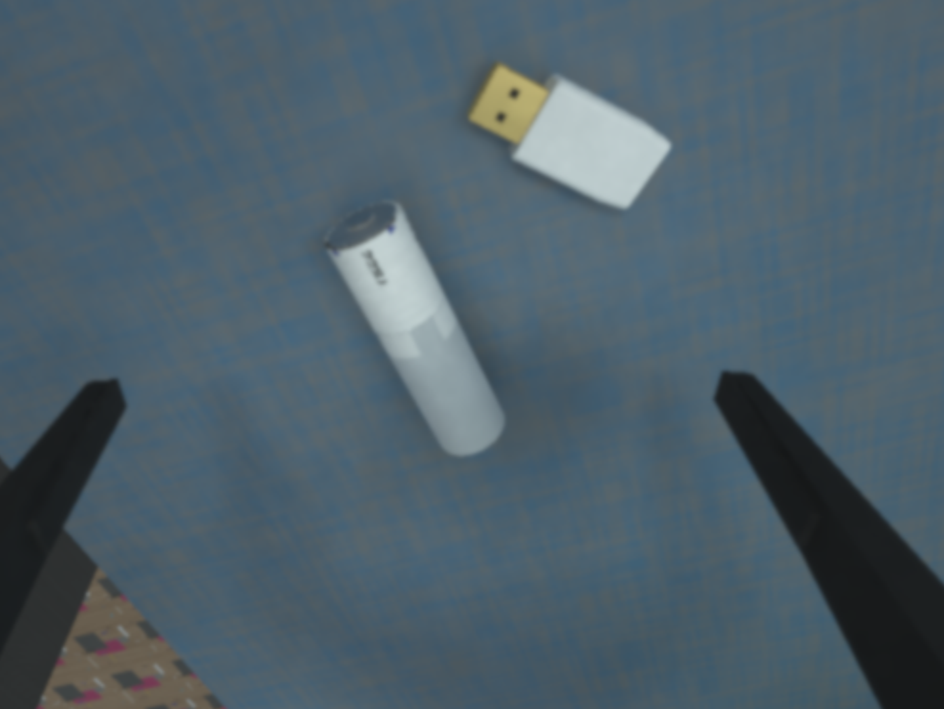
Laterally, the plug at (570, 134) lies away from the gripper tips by 3.1 centimeters right.
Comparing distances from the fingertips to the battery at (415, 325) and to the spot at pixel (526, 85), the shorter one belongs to the battery at (415, 325).
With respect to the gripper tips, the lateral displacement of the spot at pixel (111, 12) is 5.9 centimeters left.
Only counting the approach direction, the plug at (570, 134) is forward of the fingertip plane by 3.8 centimeters.
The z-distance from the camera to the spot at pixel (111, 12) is 12.9 centimeters.
